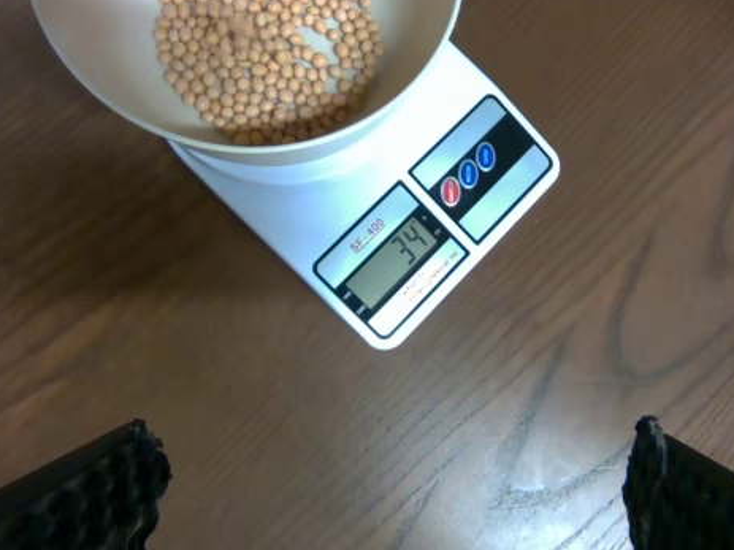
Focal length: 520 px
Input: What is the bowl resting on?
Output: A white digital scale.
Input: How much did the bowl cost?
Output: Can't tell from the photo.
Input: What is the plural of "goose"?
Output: The plural of "goose" is "geese".
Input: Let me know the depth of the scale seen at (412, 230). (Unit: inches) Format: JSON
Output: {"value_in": 10.9}
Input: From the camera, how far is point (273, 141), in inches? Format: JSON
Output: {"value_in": 10.0}
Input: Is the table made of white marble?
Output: No, it looks like brown wood.
